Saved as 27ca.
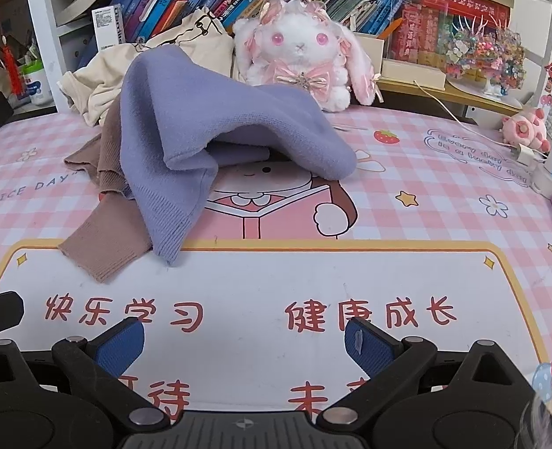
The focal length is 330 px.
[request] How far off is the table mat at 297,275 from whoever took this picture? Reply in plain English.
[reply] The depth of the table mat at 297,275 is 25.8 centimetres.
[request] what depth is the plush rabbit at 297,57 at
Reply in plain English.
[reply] The plush rabbit at 297,57 is at a depth of 41.5 centimetres.
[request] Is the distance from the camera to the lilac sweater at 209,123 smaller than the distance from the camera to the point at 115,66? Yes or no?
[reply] Yes
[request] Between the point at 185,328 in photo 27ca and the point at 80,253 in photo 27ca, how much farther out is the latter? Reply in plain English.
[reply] The depth gap between the point at 185,328 in photo 27ca and the farther point at 80,253 in photo 27ca is 3.6 centimetres.
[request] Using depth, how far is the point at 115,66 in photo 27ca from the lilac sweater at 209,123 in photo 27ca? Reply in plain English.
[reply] The distance from the point at 115,66 in photo 27ca to the lilac sweater at 209,123 in photo 27ca is 34.2 centimetres.
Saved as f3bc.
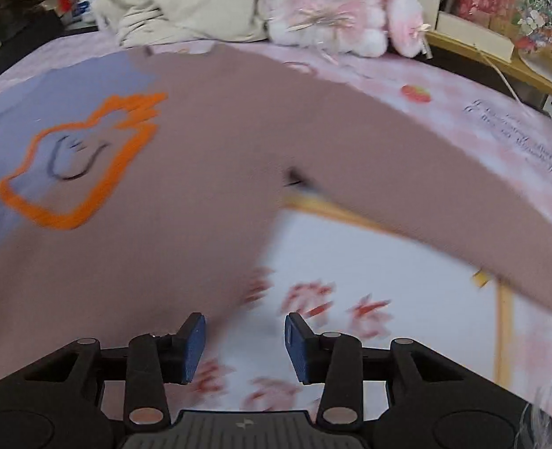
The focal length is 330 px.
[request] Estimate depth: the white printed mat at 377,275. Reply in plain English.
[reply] The white printed mat at 377,275 is at a depth of 19.7 centimetres.
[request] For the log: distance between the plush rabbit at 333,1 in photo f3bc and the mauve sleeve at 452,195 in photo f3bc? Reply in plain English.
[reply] Measured in 3D, the distance from the plush rabbit at 333,1 in photo f3bc to the mauve sleeve at 452,195 in photo f3bc is 27.0 centimetres.
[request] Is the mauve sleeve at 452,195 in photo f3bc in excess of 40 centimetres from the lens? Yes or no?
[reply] No
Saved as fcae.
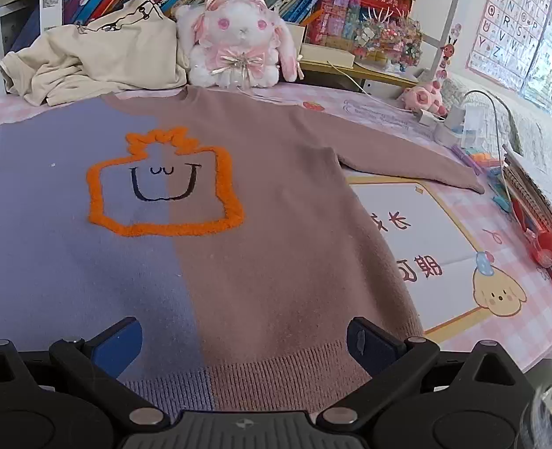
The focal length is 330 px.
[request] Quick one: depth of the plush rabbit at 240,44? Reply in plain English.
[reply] The plush rabbit at 240,44 has a depth from the camera of 47.0 centimetres.
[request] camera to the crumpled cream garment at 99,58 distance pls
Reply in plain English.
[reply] The crumpled cream garment at 99,58 lies at roughly 42.2 centimetres from the camera.
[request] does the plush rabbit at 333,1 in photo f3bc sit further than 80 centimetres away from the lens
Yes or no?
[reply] No
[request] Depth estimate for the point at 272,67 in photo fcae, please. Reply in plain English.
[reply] The camera's distance to the point at 272,67 in photo fcae comes out to 52.6 centimetres.
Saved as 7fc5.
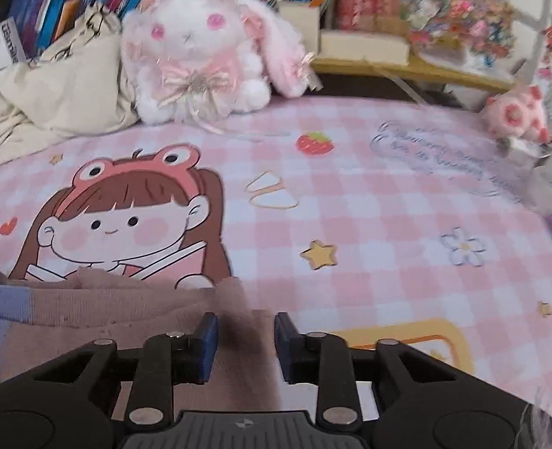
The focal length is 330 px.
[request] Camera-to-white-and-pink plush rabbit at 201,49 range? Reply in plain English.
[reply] The depth at the white-and-pink plush rabbit at 201,49 is 29.8 centimetres.
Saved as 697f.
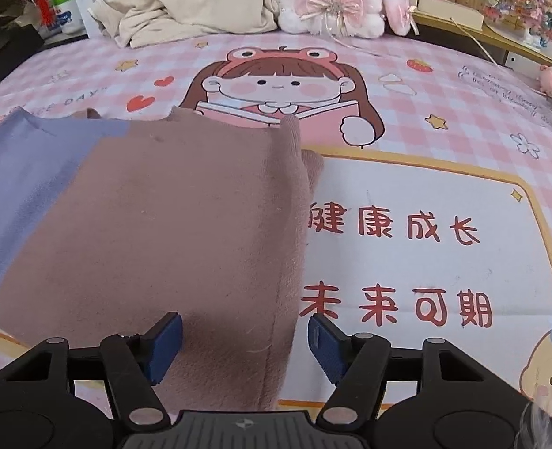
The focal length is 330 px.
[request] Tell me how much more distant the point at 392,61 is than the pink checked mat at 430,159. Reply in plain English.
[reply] Seen from the camera, the point at 392,61 lies further off than the pink checked mat at 430,159 by about 11.7 centimetres.
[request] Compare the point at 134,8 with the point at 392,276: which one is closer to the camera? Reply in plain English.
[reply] When the point at 134,8 and the point at 392,276 are compared by distance to the camera, the closer is the point at 392,276.
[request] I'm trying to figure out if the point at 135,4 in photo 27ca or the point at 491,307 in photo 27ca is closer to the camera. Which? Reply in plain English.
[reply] Comparing the point at 135,4 in photo 27ca with the point at 491,307 in photo 27ca, the nearer to the camera is the point at 491,307 in photo 27ca.
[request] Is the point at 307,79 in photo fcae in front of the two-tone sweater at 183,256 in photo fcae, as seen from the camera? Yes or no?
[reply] No
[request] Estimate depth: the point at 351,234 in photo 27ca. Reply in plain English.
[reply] From where the picture was taken, the point at 351,234 in photo 27ca is about 29.4 centimetres away.
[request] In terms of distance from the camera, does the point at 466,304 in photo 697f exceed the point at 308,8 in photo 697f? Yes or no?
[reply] No
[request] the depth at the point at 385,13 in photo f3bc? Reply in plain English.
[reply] Judging by eye, the point at 385,13 in photo f3bc is 33.3 centimetres from the camera.
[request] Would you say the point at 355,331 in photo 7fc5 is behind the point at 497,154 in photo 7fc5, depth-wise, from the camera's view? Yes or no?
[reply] No
